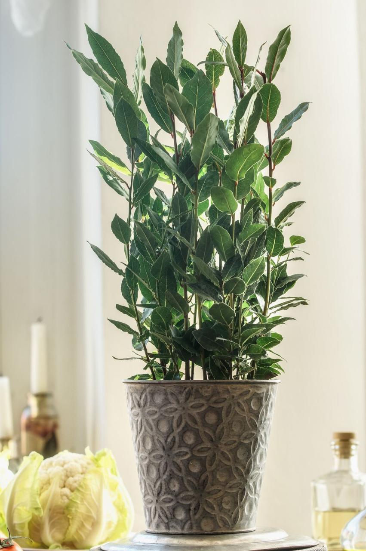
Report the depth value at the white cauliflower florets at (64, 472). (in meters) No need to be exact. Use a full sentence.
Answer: Seen from the camera, the white cauliflower florets at (64, 472) lies at a depth of 1.2 meters.
